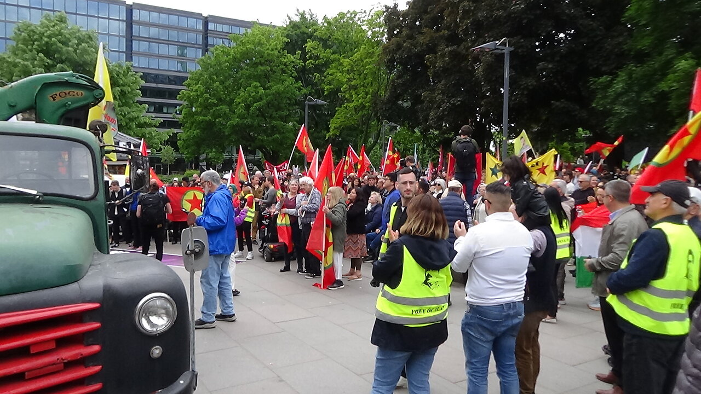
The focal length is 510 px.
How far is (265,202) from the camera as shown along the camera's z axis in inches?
471

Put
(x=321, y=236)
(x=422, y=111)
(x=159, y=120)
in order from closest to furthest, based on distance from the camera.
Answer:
1. (x=321, y=236)
2. (x=422, y=111)
3. (x=159, y=120)

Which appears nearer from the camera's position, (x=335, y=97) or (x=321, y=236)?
(x=321, y=236)

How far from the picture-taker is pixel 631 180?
31.8 feet

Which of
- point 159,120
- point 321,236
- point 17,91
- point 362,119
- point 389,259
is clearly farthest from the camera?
point 159,120

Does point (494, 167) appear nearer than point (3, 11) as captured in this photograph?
Yes

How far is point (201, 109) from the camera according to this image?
133 ft

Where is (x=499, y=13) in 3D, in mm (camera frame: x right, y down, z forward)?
(6478, -7951, 22203)

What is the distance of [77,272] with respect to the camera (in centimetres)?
314

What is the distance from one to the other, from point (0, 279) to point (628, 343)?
163 inches

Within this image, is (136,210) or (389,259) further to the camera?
(136,210)

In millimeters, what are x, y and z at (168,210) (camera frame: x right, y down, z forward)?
(-4184, 309, 11789)

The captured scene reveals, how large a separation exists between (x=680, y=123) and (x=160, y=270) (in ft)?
43.3

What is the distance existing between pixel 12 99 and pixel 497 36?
20623 millimetres

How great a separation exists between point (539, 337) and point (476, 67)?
774 inches

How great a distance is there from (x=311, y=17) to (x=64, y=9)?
51608 millimetres

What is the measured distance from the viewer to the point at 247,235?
12312mm

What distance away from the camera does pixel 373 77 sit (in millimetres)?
32188

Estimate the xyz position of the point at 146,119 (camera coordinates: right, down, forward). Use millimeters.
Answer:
(-15541, -5903, 38969)

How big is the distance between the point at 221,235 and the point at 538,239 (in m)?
3.94

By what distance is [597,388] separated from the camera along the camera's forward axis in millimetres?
5066

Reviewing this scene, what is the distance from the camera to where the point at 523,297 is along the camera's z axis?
4332 mm

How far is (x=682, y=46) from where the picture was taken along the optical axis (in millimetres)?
13531
